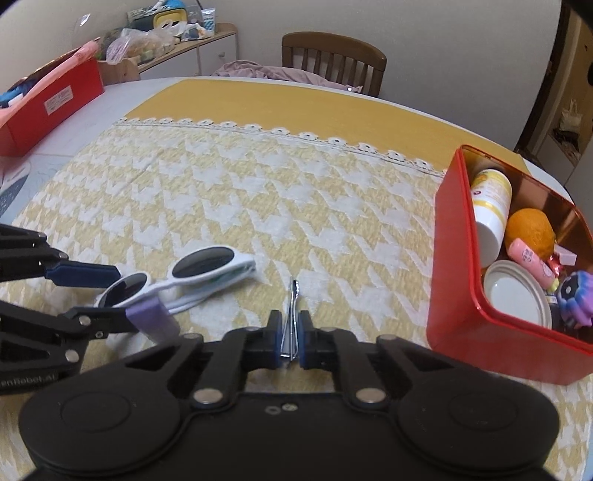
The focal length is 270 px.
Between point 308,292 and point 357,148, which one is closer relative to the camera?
point 308,292

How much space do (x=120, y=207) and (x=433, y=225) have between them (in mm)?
300

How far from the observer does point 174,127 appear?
32.5cm

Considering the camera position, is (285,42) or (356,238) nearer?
(356,238)

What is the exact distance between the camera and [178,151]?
0.286m

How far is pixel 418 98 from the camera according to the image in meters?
0.909

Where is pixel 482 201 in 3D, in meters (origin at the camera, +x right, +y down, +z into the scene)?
(0.151, -0.040, 0.176)

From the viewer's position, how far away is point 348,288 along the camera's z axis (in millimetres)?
189

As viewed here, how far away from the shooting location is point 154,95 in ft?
1.356

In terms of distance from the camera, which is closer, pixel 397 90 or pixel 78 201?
pixel 78 201

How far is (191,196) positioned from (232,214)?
5.0 centimetres

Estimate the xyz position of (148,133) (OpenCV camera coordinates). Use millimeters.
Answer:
(-197, -166, 322)

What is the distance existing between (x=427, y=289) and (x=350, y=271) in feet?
0.201

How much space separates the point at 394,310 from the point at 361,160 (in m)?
0.175

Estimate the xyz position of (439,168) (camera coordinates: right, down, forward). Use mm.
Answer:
(178, -101, 286)

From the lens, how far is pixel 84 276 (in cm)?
14.9

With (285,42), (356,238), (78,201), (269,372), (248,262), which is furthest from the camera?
(285,42)

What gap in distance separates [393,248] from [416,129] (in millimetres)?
240

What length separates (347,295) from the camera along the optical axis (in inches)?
7.30

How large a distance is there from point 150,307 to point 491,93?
1.274 meters

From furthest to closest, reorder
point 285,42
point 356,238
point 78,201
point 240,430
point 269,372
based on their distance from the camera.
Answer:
point 285,42, point 78,201, point 356,238, point 269,372, point 240,430

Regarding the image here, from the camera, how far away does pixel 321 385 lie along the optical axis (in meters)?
0.148

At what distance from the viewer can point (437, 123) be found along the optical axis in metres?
0.368
